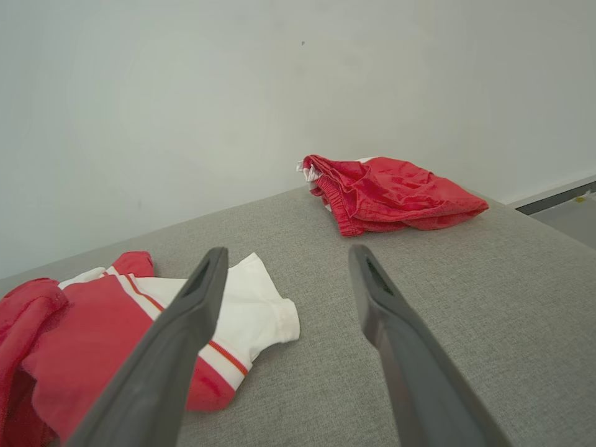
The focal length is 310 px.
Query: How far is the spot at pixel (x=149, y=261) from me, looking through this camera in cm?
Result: 32.4
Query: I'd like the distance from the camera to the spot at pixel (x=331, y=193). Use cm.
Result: 33.7
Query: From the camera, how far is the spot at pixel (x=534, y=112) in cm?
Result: 73.4
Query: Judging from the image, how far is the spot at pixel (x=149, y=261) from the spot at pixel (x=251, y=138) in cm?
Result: 36.0
